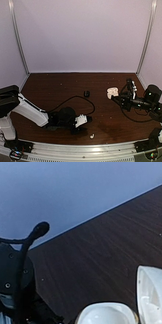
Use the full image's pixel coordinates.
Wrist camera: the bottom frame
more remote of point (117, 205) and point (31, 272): Point (117, 205).
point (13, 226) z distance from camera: 80.9 cm.
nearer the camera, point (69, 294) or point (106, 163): Point (69, 294).
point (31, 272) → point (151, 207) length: 54.7 cm.
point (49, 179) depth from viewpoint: 79.1 cm.
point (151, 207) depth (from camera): 73.5 cm.
